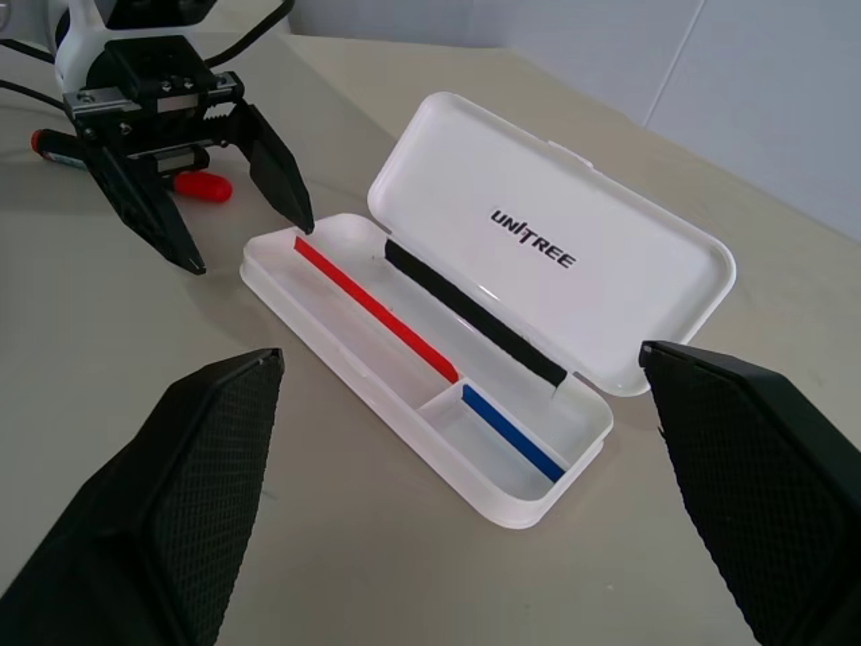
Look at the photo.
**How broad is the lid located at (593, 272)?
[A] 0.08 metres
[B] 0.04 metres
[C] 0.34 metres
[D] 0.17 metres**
[A]

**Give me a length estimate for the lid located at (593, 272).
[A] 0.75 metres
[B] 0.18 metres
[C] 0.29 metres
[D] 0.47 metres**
[B]

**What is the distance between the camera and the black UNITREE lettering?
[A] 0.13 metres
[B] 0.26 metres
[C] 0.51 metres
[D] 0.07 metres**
[B]

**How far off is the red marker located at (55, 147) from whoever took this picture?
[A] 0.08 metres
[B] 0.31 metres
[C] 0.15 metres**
[B]

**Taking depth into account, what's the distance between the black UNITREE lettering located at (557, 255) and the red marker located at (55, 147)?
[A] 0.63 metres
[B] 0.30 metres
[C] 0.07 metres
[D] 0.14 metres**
[B]

